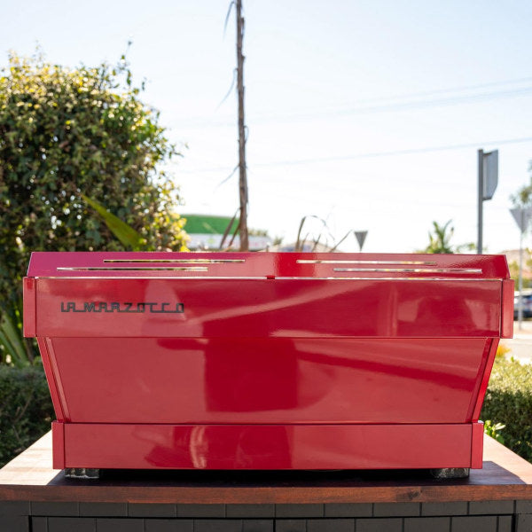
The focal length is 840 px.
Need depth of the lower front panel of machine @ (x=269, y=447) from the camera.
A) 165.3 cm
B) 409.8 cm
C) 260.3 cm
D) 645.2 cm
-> A
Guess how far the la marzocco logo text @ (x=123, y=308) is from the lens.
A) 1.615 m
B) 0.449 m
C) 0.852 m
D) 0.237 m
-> A
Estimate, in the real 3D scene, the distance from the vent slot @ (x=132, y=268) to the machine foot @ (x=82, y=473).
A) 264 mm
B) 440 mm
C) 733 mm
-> B
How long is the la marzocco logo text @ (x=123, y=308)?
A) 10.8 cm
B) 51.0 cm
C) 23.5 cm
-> C
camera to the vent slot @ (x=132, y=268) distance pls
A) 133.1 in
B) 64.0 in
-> B
